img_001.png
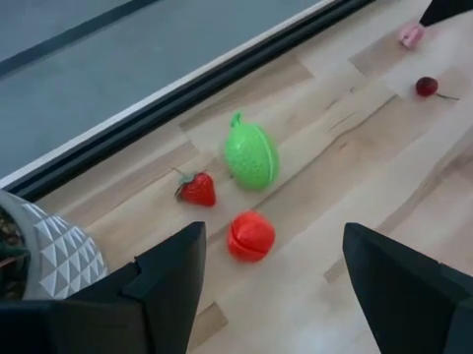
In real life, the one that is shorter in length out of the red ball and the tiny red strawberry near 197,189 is the tiny red strawberry.
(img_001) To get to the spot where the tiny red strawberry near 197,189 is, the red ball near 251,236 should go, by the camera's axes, 5.1 centimetres to the left, 4.0 centimetres up and 2.4 centimetres forward.
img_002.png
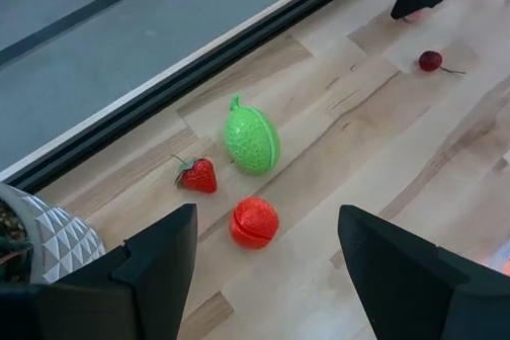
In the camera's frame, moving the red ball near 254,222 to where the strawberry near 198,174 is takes 5.0 centimetres to the left, 3.9 centimetres up and 2.6 centimetres forward.
